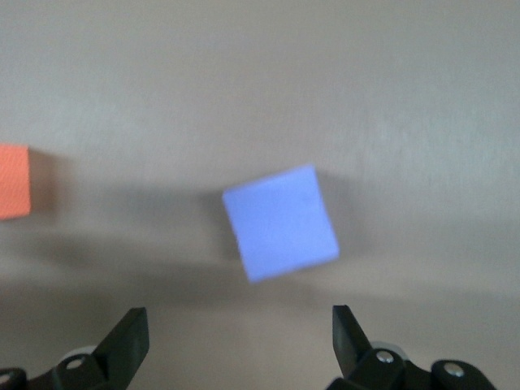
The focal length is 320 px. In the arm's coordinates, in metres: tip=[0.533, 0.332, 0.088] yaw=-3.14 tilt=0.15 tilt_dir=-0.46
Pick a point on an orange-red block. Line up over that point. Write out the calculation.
Orange-red block: at (15, 182)
Where the gripper would land: (261, 266)
Offset right in the image ≈ -0.186 m
Offset up in the image ≈ 0.068 m
Image right, in the arm's axes = (cos(yaw), sin(yaw)) = (cos(-3.14), sin(-3.14)) = (-1.000, -0.002)
Image up, in the arm's axes = (-sin(yaw), cos(yaw)) = (0.002, -1.000)
Move = offset right × image right + offset up × image up = -0.186 × (-1.000, -0.002) + 0.068 × (0.002, -1.000) = (0.186, -0.068) m
Target = tip + move = (0.533, 0.332) + (0.186, -0.068) = (0.719, 0.264) m
Length of the move = √(0.186² + (-0.068)²) = 0.198 m
Lined up before moving (within 0.02 m)? 0.198 ≥ 0.02, so no
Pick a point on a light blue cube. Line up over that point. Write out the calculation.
Light blue cube: at (280, 223)
Where the gripper would land: (261, 266)
Offset right in the image ≈ 0.019 m
Offset up in the image ≈ 0.043 m
Image right, in the arm's axes = (cos(yaw), sin(yaw)) = (cos(-3.14), sin(-3.14)) = (-1.000, -0.002)
Image up, in the arm's axes = (-sin(yaw), cos(yaw)) = (0.002, -1.000)
Move = offset right × image right + offset up × image up = 0.019 × (-1.000, -0.002) + 0.043 × (0.002, -1.000) = (-0.019, -0.043) m
Target = tip + move = (0.533, 0.332) + (-0.019, -0.043) = (0.514, 0.289) m
Length of the move = √((-0.019)² + (-0.043)²) = 0.047 m
Lined up before moving (within 0.02 m)? 0.047 ≥ 0.02, so no
